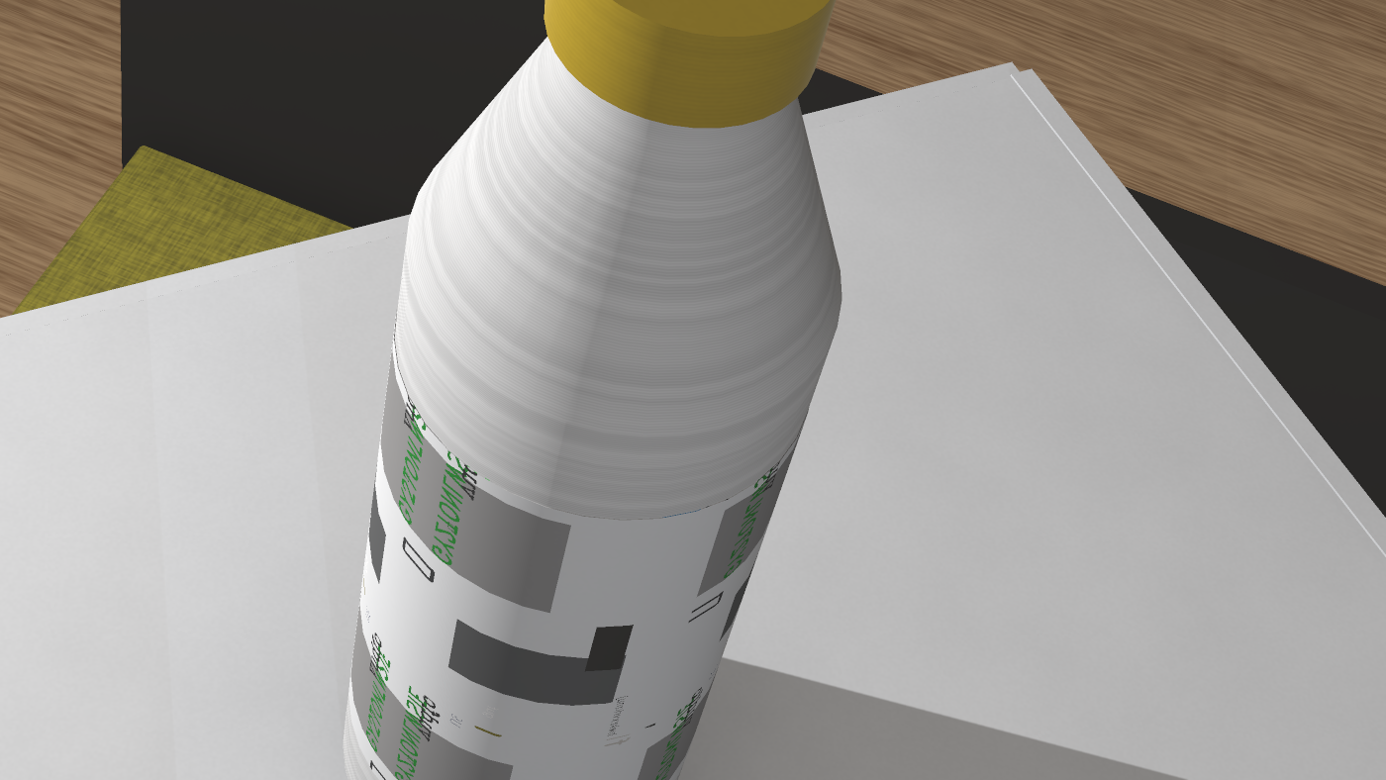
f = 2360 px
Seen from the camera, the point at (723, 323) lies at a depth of 10 inches.
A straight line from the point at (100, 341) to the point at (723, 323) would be 7 inches long.
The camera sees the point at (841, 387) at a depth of 17 inches.
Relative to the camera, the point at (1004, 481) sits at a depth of 17 inches.
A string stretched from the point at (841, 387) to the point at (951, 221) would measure 2 inches.
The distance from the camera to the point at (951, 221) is 18 inches.
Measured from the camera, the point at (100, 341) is 16 inches away.
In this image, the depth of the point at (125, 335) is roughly 16 inches.
